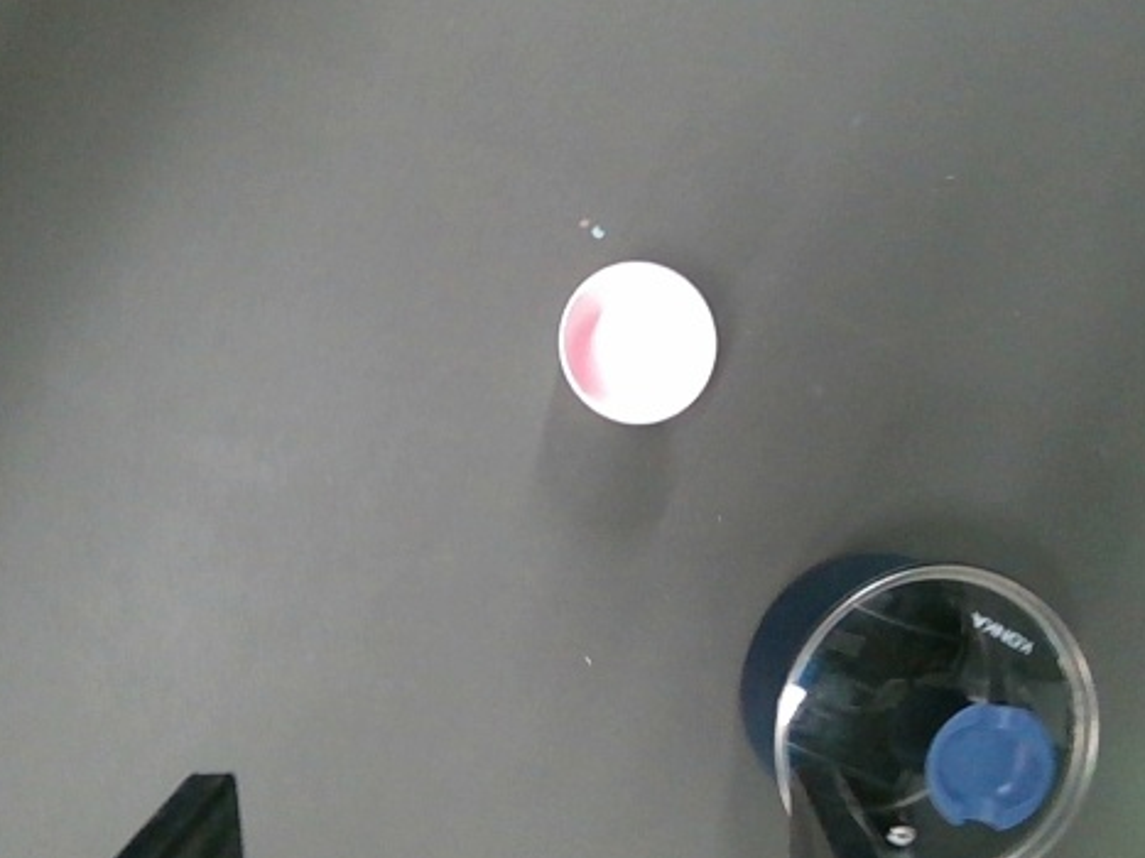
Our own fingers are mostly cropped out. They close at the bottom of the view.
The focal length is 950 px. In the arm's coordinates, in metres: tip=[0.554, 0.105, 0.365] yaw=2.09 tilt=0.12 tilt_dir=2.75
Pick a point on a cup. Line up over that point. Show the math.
Cup: pixel (641, 344)
Where the gripper would land: (500, 578)
Gap right in the image ~ 0.069 m
Gap up in the image ~ 0.119 m
Image right, in the arm's axes = (cos(yaw), sin(yaw)) = (cos(2.09), sin(2.09)) = (-0.496, 0.868)
Image up, in the arm's axes = (-sin(yaw), cos(yaw)) = (-0.868, -0.496)
Move = gap right * image right + gap up * image up = 0.069 * (-0.496, 0.868) + 0.119 * (-0.868, -0.496) = (-0.138, 0.001) m
Target = tip + move = (0.554, 0.105) + (-0.138, 0.001) = (0.416, 0.106) m
Distance to move = sqrt((-0.138)**2 + 0.001**2) = 0.138 m
Lined up already (within 0.02 m)? 0.138 >= 0.02, so no
